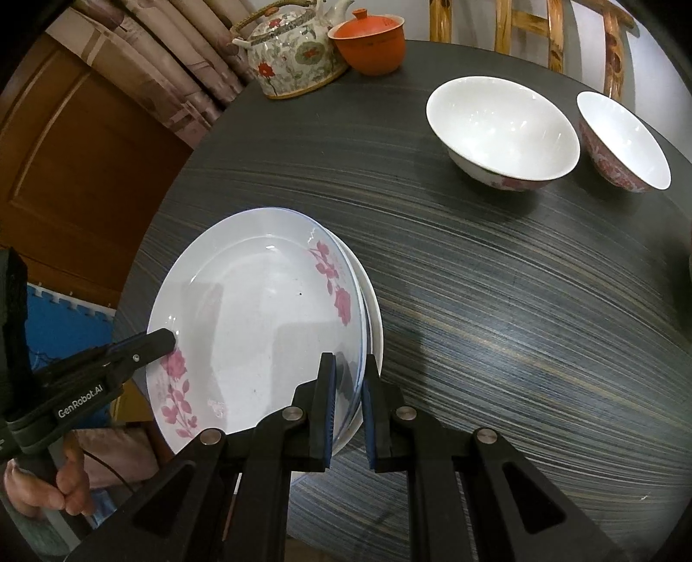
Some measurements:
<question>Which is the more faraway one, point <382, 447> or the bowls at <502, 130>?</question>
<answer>The bowls at <502, 130></answer>
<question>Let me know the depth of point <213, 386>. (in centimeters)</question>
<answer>16.6 cm</answer>
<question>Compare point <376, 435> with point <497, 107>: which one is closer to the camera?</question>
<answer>Point <376, 435></answer>
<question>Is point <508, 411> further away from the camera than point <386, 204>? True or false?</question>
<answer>False</answer>
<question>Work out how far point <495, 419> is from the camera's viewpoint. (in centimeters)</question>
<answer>13.7 cm</answer>
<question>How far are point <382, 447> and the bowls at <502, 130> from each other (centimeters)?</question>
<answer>22.2 cm</answer>
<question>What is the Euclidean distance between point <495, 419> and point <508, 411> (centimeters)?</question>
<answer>1.0 cm</answer>
